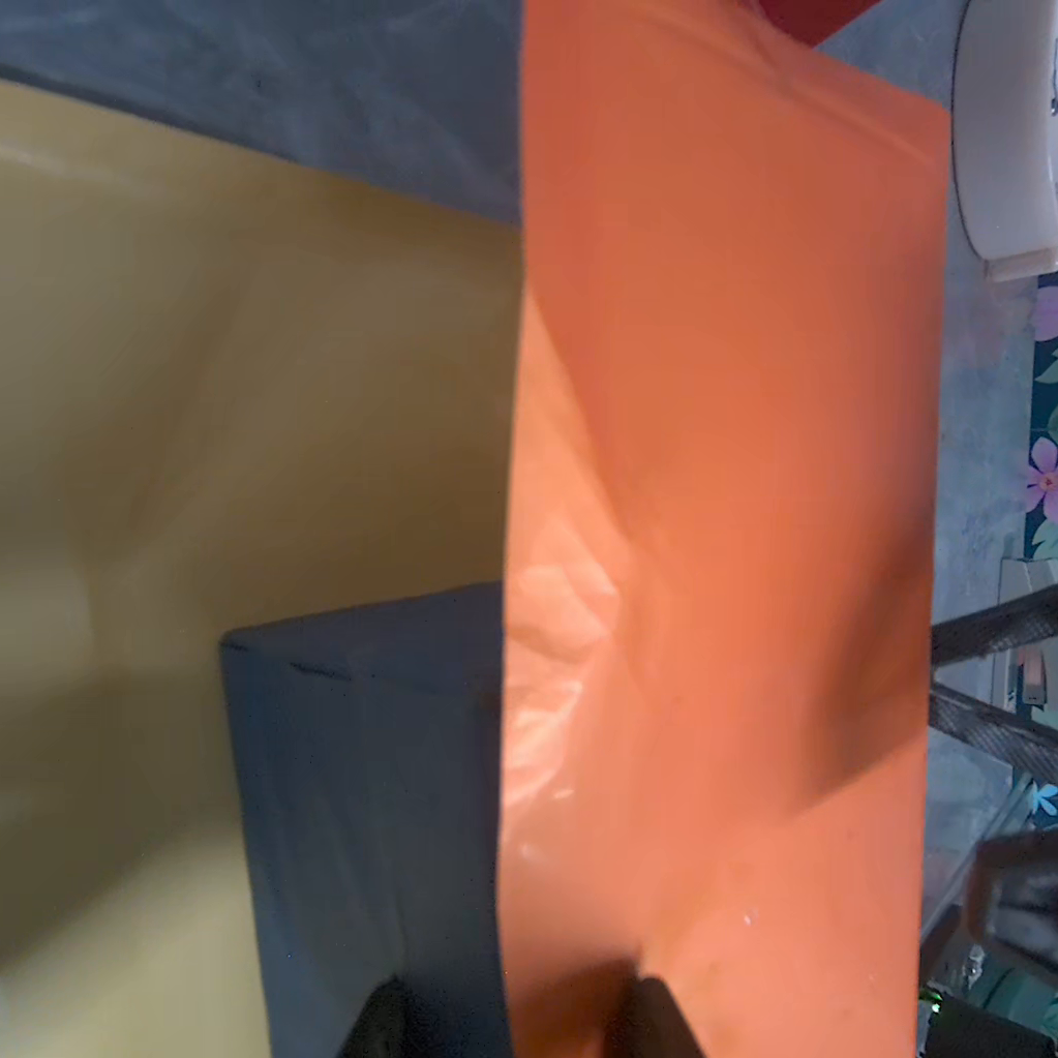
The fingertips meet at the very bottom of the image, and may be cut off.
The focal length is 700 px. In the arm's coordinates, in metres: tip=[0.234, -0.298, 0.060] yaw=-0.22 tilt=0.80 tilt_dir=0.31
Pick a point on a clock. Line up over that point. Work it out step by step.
Clock: pixel (1027, 58)
Going straight down, the gripper lands at: (521, 1025)
Offset right in the image ≈ 0.349 m
Offset up in the image ≈ 0.275 m
Image right, in the arm's axes = (cos(yaw), sin(yaw)) = (cos(-0.22), sin(-0.22)) = (0.976, -0.218)
Image up, in the arm's axes = (-sin(yaw), cos(yaw)) = (0.218, 0.976)
Move = offset right * image right + offset up * image up = 0.349 * (0.976, -0.218) + 0.275 * (0.218, 0.976) = (0.401, 0.192) m
Goal = tip + move = (0.234, -0.298) + (0.401, 0.192) = (0.635, -0.106) m
Length of the move = sqrt(0.401^2 + 0.192^2) = 0.445 m
Already lined up (within 0.02 m)? 0.445 >= 0.02, so no
